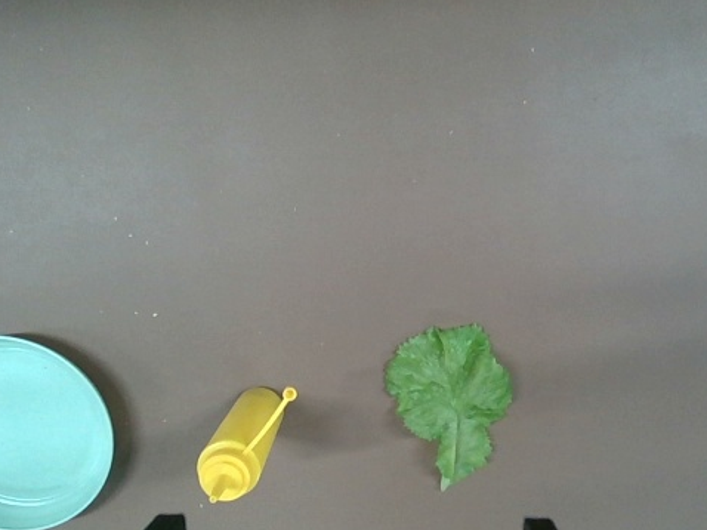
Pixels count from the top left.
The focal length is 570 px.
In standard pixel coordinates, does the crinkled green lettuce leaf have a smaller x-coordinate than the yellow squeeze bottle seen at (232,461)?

No.

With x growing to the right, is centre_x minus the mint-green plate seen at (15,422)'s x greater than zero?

Yes.

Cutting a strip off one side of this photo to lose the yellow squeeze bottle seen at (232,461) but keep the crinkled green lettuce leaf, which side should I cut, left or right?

Left.

